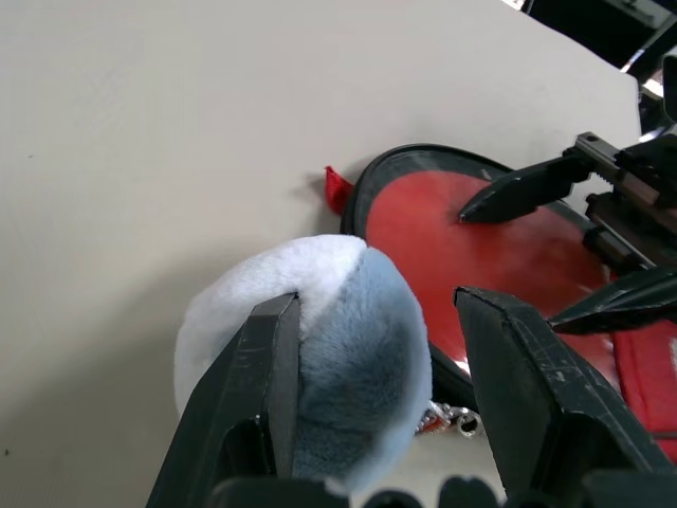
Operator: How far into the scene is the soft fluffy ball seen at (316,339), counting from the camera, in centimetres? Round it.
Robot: 10 cm.
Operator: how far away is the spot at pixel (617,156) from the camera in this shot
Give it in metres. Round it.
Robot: 0.19 m.
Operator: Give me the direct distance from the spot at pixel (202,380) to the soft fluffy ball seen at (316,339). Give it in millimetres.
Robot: 33 mm.
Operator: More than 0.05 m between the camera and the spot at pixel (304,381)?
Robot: Yes.
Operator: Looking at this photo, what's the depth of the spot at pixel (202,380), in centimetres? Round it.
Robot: 7 cm.
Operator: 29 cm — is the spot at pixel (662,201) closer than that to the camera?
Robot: Yes.
